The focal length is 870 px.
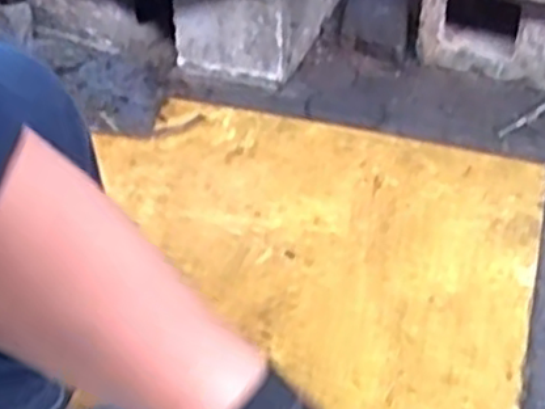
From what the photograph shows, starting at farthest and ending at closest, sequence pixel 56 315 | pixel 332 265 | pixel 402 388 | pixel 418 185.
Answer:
pixel 418 185 > pixel 332 265 > pixel 402 388 > pixel 56 315

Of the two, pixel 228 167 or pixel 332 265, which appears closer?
pixel 332 265

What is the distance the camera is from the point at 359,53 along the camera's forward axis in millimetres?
1442

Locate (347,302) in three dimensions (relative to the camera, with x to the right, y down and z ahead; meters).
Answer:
(0.090, 0.115, 1.038)

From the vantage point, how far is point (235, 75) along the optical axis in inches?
54.96

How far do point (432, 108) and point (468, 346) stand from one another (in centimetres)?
47.6

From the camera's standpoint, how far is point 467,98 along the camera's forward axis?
53.04 inches

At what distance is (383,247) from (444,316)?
0.129 meters

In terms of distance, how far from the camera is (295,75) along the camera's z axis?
1403 millimetres

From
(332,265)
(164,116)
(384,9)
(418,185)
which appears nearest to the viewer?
(332,265)

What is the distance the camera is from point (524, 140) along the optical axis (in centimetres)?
124.9

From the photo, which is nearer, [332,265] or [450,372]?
[450,372]

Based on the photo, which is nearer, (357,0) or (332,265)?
(332,265)

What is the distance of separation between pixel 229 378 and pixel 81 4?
115.3cm

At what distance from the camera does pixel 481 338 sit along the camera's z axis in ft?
3.239

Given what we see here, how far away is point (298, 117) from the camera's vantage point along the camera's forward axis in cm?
132.3

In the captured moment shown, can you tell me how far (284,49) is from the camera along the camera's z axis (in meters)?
1.373

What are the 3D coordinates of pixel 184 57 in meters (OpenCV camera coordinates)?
(-0.144, -0.240, 1.411)

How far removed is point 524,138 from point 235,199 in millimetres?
436

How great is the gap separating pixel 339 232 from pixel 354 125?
0.242m

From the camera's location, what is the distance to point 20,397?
2.194 ft

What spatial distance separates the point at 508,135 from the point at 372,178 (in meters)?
0.227

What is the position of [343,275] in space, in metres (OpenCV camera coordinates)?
(0.088, 0.087, 1.069)
